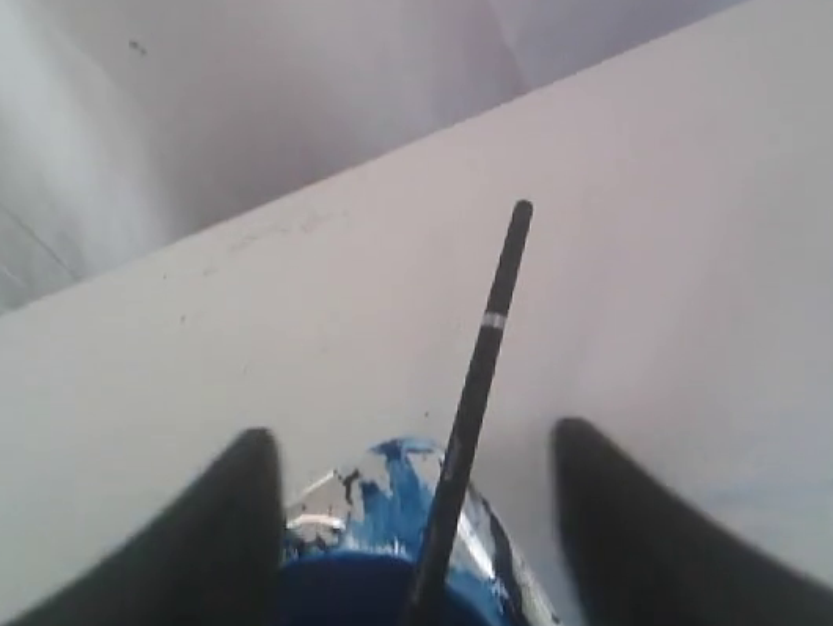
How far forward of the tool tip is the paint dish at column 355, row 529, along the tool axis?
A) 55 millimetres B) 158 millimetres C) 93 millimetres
B

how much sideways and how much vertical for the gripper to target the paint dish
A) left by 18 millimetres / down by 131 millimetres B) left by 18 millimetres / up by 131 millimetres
A

